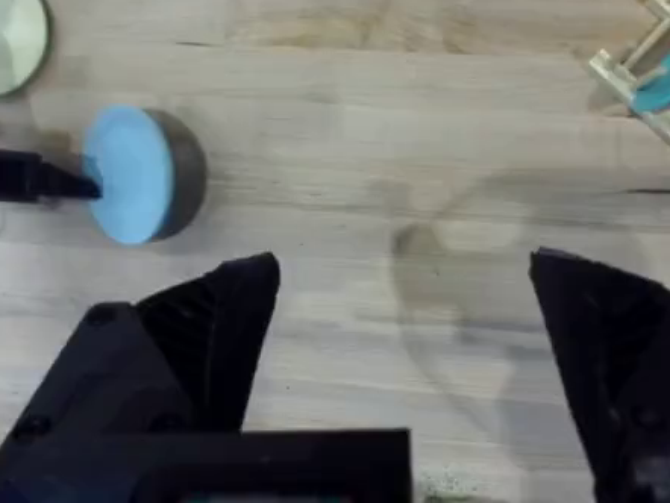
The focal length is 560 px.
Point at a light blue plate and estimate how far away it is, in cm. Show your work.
Position in the image: (129, 167)
Edges: (128, 106), (128, 243)
Size in the image = 243 - 106 = 137 px
True size ≈ 11.3 cm
Distance = focal length * true size / size in the image = 560 * 11.3 / 137 = 46.2 cm
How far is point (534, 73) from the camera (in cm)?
45.0
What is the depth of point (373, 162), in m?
0.463
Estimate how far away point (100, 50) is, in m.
0.481
